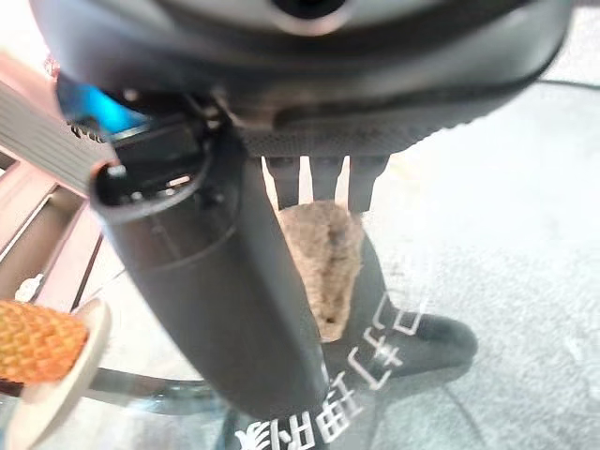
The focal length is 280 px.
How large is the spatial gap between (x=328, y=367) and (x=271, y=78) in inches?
5.64

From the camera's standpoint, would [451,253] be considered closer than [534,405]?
No

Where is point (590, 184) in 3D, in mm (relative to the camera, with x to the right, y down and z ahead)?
(437, -72, 421)

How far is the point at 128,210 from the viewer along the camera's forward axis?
52 mm

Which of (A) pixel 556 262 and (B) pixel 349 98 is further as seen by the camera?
(A) pixel 556 262

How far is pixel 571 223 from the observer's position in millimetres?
411

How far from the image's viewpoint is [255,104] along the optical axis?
0.053 meters

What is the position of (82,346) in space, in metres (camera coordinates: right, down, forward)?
(-0.275, 0.145, 0.360)

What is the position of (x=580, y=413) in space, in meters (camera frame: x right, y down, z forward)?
(0.323, 0.208, 0.315)

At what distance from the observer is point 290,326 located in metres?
0.076

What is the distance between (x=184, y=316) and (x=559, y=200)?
0.572 metres

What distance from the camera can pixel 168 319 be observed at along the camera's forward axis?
0.065 m

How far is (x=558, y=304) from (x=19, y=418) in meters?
0.720

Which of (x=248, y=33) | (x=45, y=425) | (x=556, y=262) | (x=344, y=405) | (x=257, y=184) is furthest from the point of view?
(x=556, y=262)

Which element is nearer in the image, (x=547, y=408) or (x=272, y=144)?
(x=272, y=144)

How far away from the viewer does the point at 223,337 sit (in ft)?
0.233

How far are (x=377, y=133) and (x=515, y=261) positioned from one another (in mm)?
492

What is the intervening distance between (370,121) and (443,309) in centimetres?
48.6

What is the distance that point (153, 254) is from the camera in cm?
5.6

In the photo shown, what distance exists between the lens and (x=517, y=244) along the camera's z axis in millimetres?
445

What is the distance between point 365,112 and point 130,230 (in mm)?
49

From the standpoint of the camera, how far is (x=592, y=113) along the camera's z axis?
1.507ft

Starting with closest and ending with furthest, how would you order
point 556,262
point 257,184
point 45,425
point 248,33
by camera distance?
point 248,33
point 257,184
point 45,425
point 556,262
